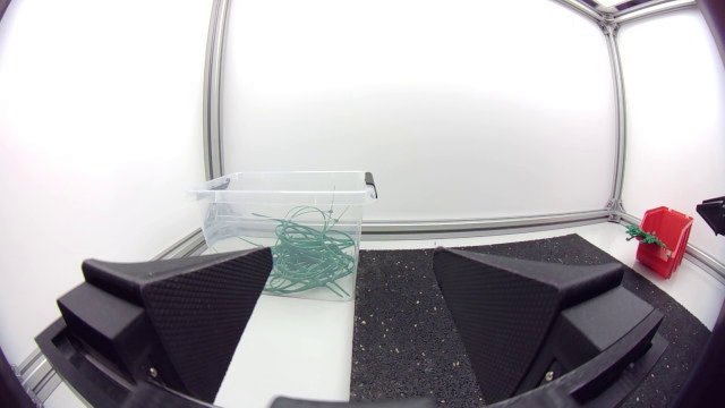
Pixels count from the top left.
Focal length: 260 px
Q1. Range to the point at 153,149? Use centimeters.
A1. 38.7

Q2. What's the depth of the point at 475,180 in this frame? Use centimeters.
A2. 61.3

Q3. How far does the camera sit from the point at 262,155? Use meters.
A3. 0.619

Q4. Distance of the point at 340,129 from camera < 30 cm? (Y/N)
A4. N

